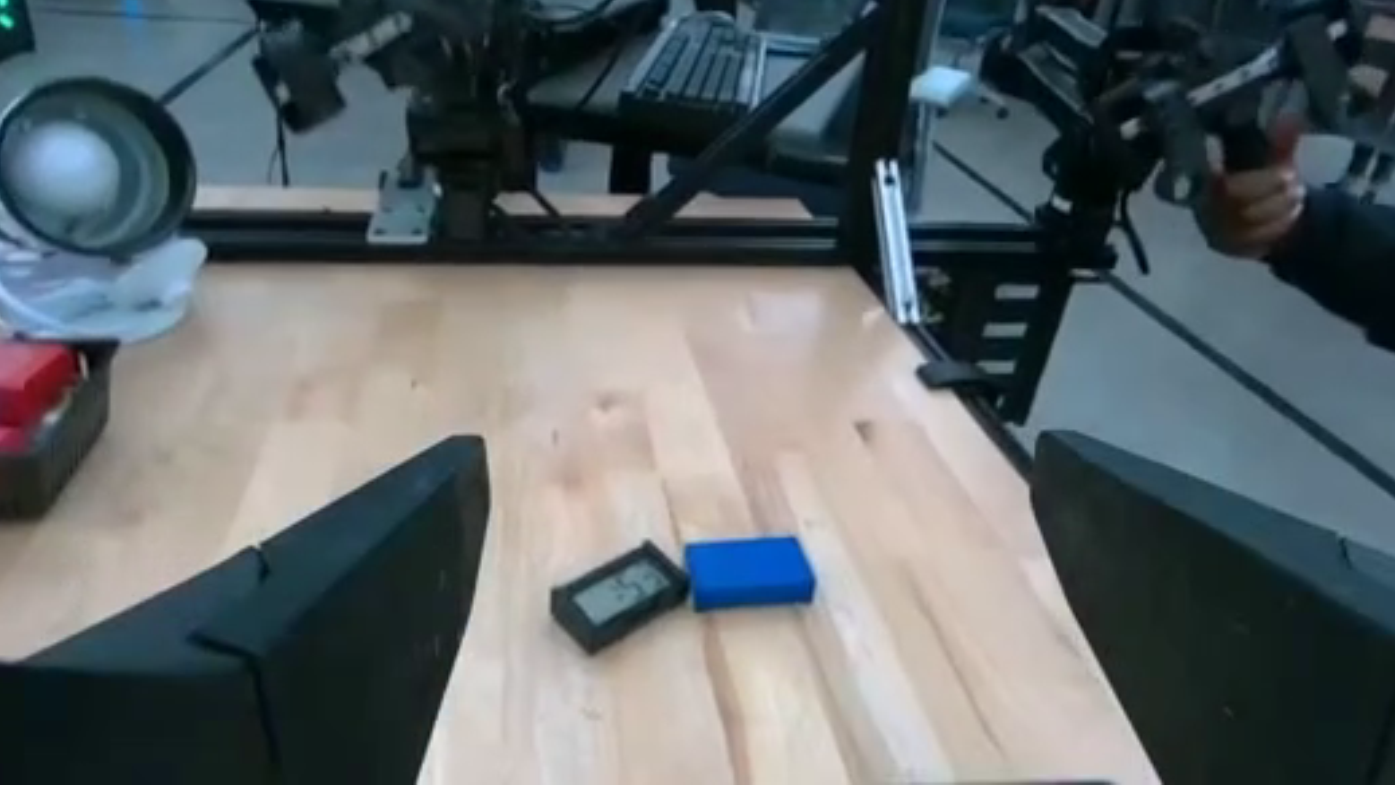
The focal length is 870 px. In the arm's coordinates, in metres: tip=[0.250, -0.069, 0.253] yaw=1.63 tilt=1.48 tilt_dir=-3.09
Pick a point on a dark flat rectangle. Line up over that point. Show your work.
Dark flat rectangle: pixel (619, 598)
Going straight down, the gripper lands: below the image
Gap right in the image: about -0.015 m
Gap up in the image: about 0.229 m
Image right, in the arm's axes = (cos(yaw), sin(yaw)) = (cos(1.63), sin(1.63)) = (-0.059, 0.998)
Image up, in the arm's axes = (-sin(yaw), cos(yaw)) = (-0.998, -0.059)
Move = gap right * image right + gap up * image up = -0.015 * (-0.059, 0.998) + 0.229 * (-0.998, -0.059) = (-0.228, -0.028) m
Goal = tip + move = (0.250, -0.069) + (-0.228, -0.028) = (0.022, -0.097) m
Distance to move = sqrt((-0.228)^2 + (-0.028)^2) = 0.230 m
Lined up to begin with (within 0.02 m)? 0.230 >= 0.02, so no
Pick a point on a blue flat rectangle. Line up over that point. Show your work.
Blue flat rectangle: pixel (748, 576)
Going straight down, the gripper lands: below the image
Gap right in the image: about 0.048 m
Gap up in the image: about 0.248 m
Image right, in the arm's axes = (cos(yaw), sin(yaw)) = (cos(1.63), sin(1.63)) = (-0.059, 0.998)
Image up, in the arm's axes = (-sin(yaw), cos(yaw)) = (-0.998, -0.059)
Move = gap right * image right + gap up * image up = 0.048 * (-0.059, 0.998) + 0.248 * (-0.998, -0.059) = (-0.250, 0.033) m
Goal = tip + move = (0.250, -0.069) + (-0.250, 0.033) = (0.000, -0.036) m
Distance to move = sqrt((-0.250)^2 + 0.033^2) = 0.252 m
Lined up to begin with (within 0.02 m)? 0.252 >= 0.02, so no
